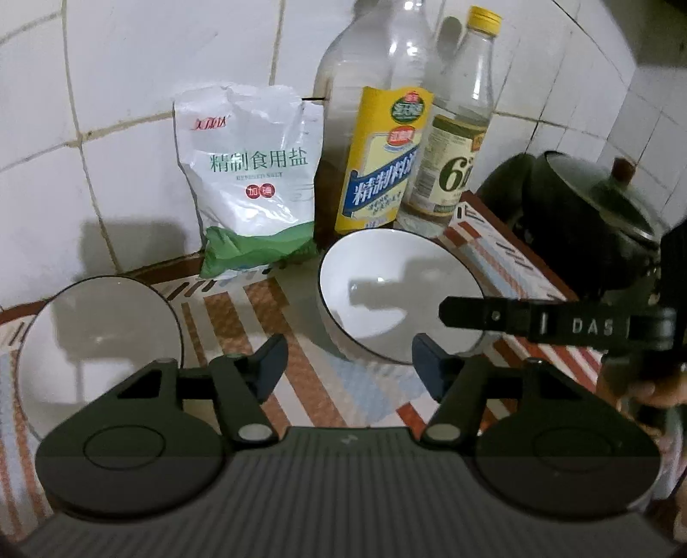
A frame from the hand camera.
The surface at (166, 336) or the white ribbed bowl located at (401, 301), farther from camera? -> the white ribbed bowl located at (401, 301)
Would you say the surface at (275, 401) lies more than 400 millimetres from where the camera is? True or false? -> false
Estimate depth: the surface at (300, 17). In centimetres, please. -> 17.8 centimetres
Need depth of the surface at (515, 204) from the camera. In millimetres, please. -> 429 millimetres
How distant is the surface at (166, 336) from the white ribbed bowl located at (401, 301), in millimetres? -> 178 millimetres
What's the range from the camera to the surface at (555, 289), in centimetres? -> 33.0 centimetres
